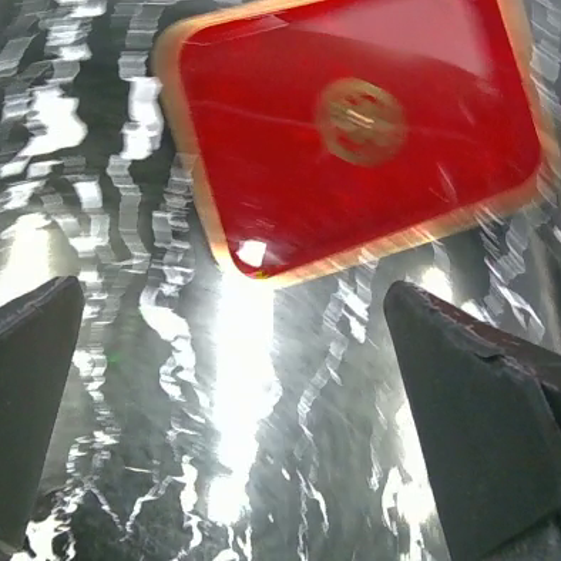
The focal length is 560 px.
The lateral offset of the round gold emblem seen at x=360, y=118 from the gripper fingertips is eight centimetres to the right.
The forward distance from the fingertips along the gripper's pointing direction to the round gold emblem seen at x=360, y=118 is twenty-one centimetres.
